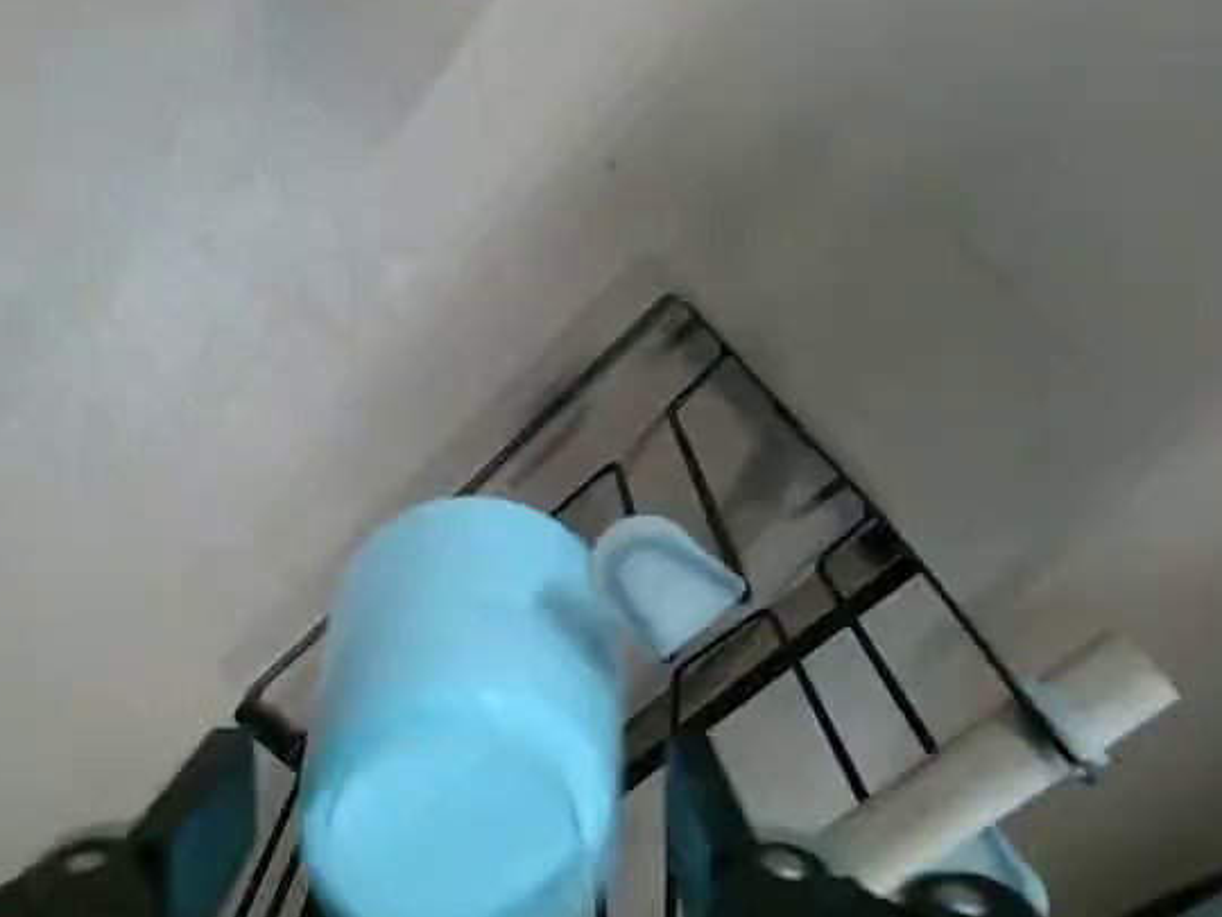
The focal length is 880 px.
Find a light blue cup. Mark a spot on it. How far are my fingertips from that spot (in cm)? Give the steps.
Where the fingertips would meet: at (464, 761), depth ≈ 15.6 cm
Light blue cup: at (462, 712), depth ≈ 14.5 cm
Ahead = object depth - fingertip depth = 14.5 - 15.6 = -1.1 cm
Right of the fingertips ≈ 0.0 cm
Down from the fingertips ≈ -1.2 cm
Straight-line distance = √(ahead² + right² + down²) = √((-1.1)² + 0.0² + (-1.2)²) = 1.6 cm
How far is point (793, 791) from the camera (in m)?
0.35
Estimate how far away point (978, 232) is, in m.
0.28
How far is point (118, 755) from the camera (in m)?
0.35
